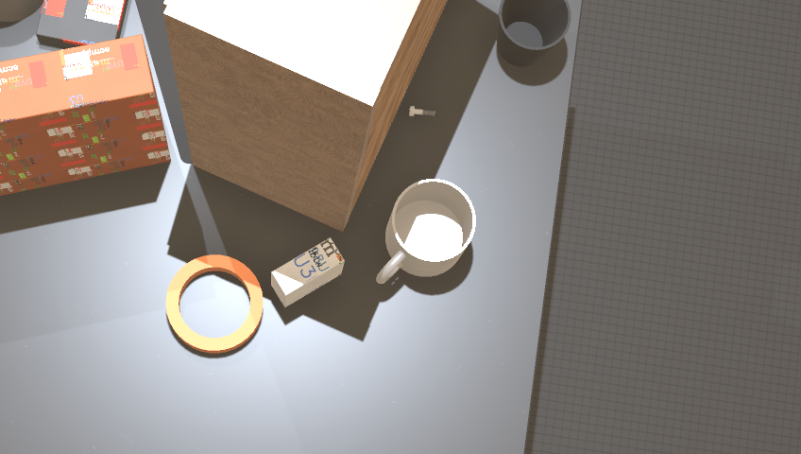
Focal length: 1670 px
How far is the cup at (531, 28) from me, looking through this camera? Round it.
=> 1.9 metres
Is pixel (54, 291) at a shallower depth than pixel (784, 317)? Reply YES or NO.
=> YES
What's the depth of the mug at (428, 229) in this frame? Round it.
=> 1.8 metres
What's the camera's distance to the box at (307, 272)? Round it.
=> 1.7 metres
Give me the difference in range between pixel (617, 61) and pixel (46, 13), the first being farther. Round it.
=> 0.9 metres
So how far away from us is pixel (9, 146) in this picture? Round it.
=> 1.6 metres
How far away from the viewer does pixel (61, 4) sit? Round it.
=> 1.8 metres
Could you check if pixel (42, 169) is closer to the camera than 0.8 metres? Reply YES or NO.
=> NO
